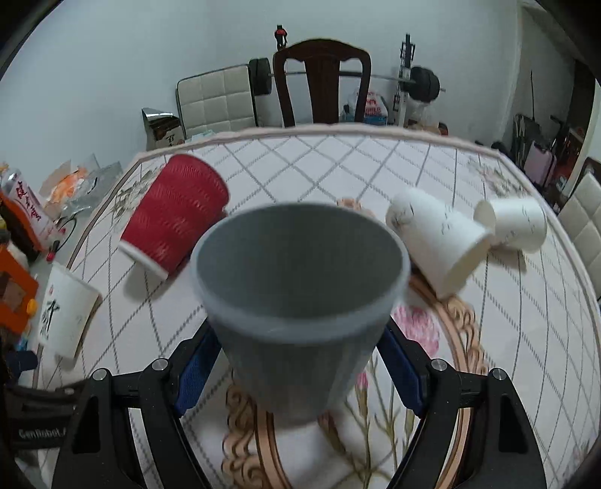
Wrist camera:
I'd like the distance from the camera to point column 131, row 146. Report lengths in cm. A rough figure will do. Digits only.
67
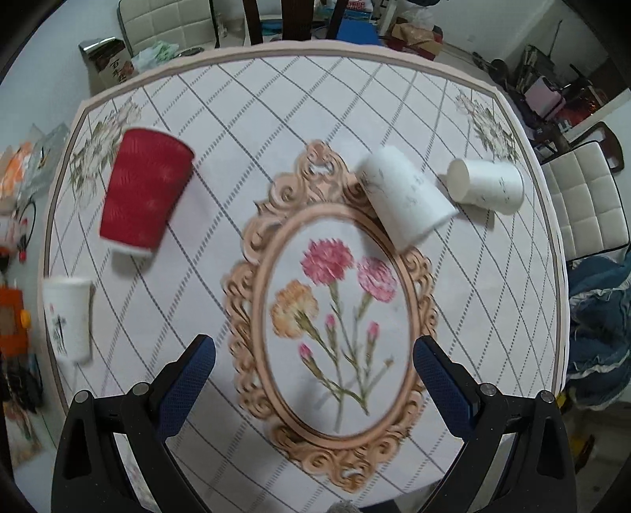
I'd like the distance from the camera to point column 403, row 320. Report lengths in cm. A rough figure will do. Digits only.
24
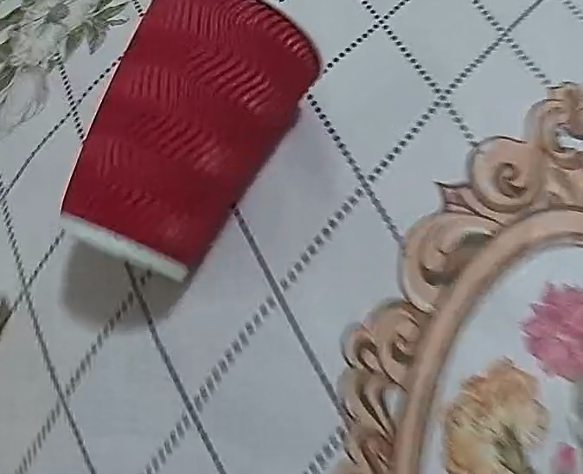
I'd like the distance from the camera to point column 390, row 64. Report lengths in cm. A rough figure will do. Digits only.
27
